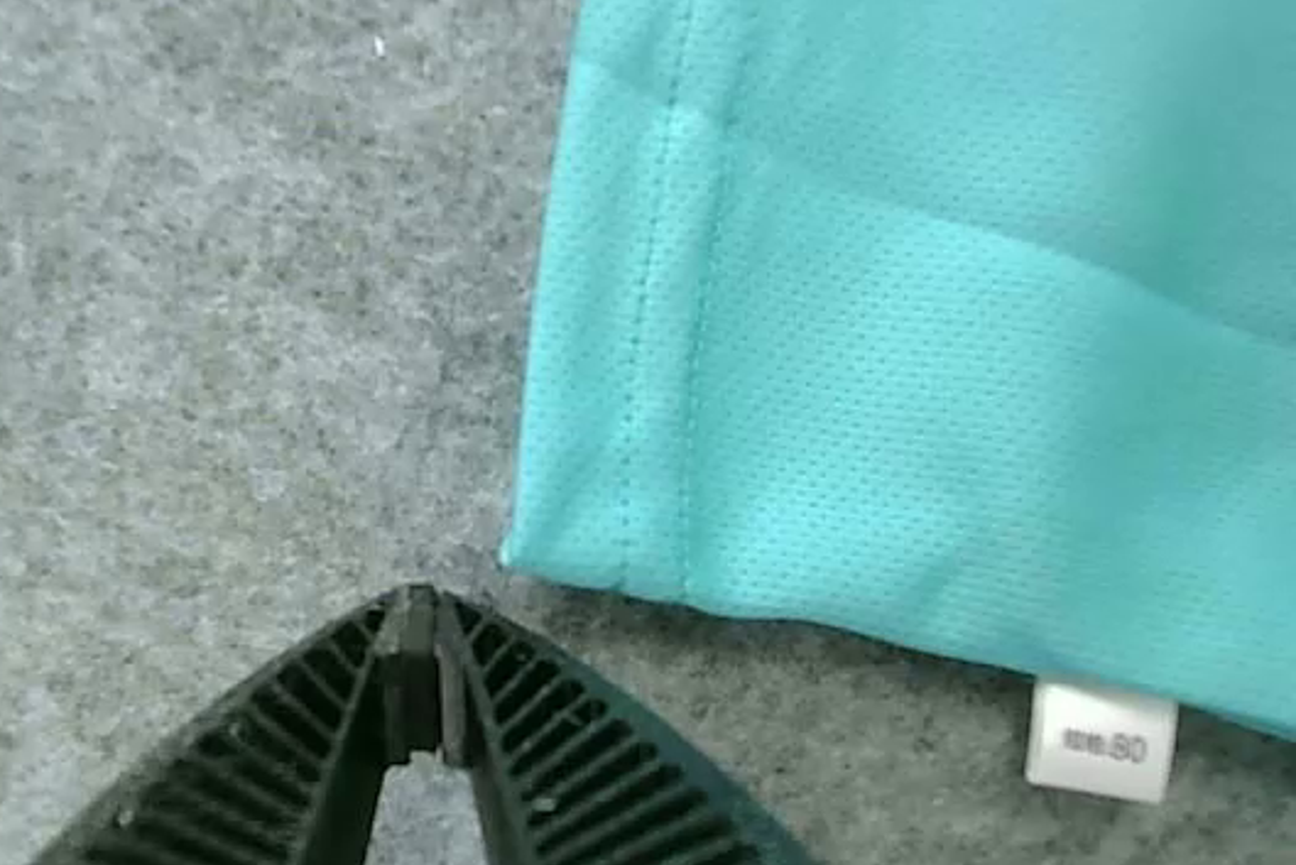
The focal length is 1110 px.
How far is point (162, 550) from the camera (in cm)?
13.7
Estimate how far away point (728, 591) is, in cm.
12.0
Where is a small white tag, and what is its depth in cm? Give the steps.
Pixel: (1101, 733)
Edge pixels: (1092, 796), (1108, 689)
Size in the image = √((1108 − 1092)² + (796 − 689)²) = 108 px
Physical size ≈ 1.3 cm
Distance = focal length × physical size ÷ size in the image = 1110 × 1.3 ÷ 108 = 13.4 cm
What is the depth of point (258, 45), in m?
0.133
